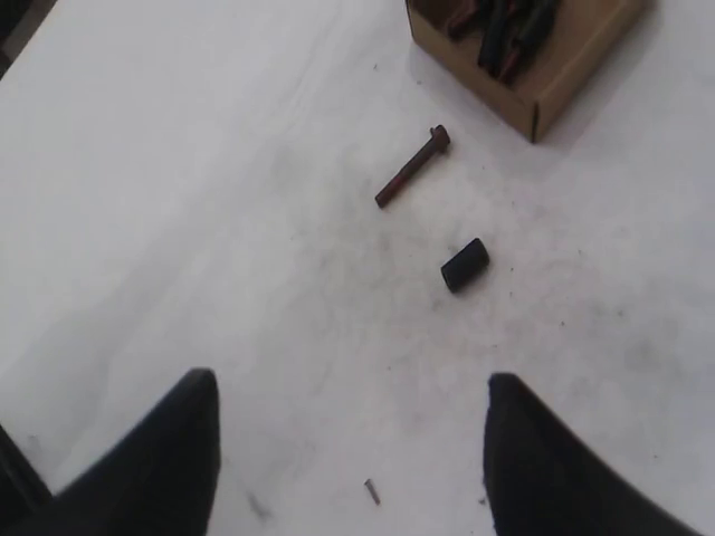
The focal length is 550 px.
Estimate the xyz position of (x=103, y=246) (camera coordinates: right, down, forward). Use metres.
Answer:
(-0.209, 0.003, 0.460)

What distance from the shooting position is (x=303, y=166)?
41.6 centimetres

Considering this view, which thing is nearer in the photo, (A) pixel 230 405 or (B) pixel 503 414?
(B) pixel 503 414

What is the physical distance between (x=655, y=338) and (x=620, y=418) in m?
0.049

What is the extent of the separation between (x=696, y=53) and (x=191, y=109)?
1.215 feet

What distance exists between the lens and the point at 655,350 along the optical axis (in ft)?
1.050

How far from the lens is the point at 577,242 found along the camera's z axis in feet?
1.131

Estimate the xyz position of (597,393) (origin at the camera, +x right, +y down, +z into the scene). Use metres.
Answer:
(0.133, 0.085, 0.323)

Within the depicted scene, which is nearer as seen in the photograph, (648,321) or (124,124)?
(648,321)

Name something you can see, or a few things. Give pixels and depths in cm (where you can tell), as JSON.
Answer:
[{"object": "loose sleeve", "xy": [464, 265], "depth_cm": 35.4}, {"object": "loose bolt", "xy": [410, 165]}, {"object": "tabletop", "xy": [168, 168], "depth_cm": 46.0}]

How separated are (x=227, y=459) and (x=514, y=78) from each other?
327mm

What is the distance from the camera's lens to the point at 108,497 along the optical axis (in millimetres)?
80

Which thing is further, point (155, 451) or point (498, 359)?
point (498, 359)

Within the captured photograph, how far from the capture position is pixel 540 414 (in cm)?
10.5

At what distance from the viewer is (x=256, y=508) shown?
360 mm

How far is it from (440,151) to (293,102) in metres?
0.125

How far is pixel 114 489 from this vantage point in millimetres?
82

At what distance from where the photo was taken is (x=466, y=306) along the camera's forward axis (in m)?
0.353
